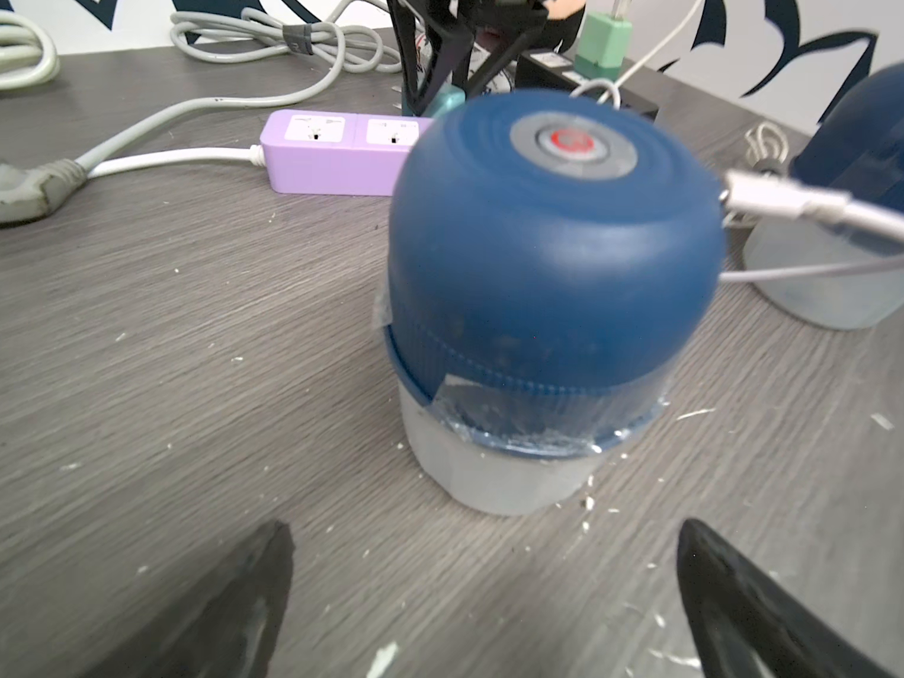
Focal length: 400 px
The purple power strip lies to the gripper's left.
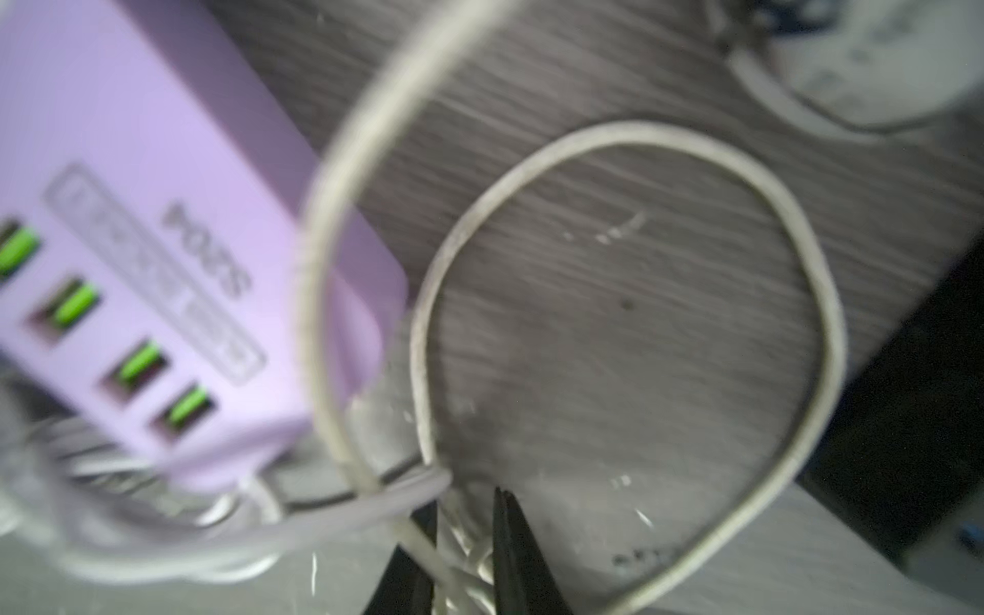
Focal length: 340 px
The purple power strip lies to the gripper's left.
